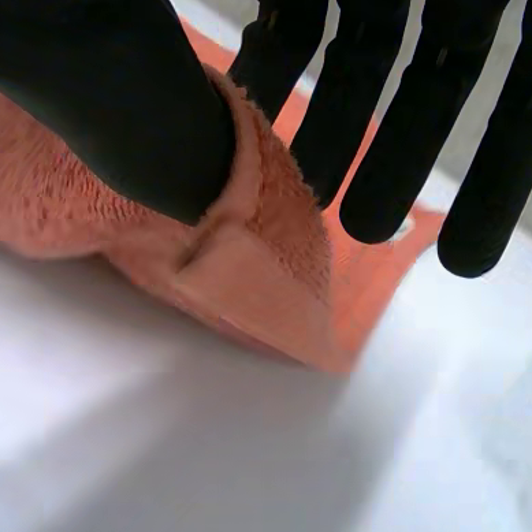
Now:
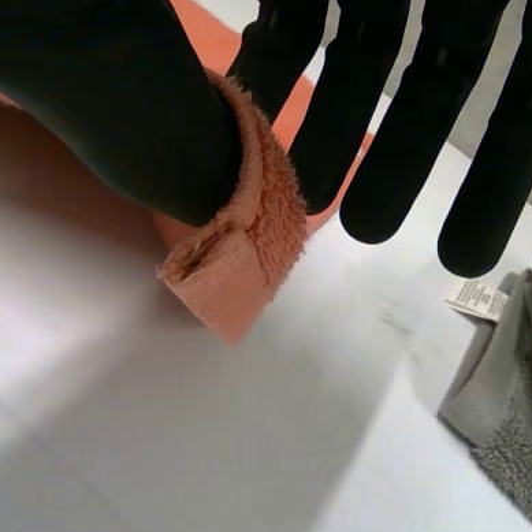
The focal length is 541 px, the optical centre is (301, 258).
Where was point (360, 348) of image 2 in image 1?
[465, 493]
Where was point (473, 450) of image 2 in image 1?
out of view
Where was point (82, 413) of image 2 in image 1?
out of view
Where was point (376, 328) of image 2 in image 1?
[478, 465]
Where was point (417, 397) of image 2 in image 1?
out of view
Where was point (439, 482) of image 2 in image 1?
out of view
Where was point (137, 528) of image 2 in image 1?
out of view
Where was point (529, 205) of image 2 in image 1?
out of view
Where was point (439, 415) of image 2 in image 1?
out of view
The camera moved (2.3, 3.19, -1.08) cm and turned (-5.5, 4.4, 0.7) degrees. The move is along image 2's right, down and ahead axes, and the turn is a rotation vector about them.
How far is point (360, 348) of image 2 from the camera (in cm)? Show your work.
Same point in image 1: (465, 493)
Lens distortion: small
With the camera's turn undone = (465, 493) rotated by (5.5, -4.4, -0.7) degrees = (418, 428)
Parallax in y = 428 − 348 = 80 px
Pixels from centre = 428 − 258 = 170 px
Depth = (focal length × move down − pixels from centre × move ahead) ÷ parallax = (541 × 3.19 − 170 × (-1.08)) ÷ 80 = (1725.79 − (-183.6)) ÷ 80 = 1909.39 ÷ 80 = 23.9 cm
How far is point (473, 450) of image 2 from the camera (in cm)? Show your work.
Same point in image 1: out of view, so can't triangulate
Estimated depth ≈ 21.5 cm
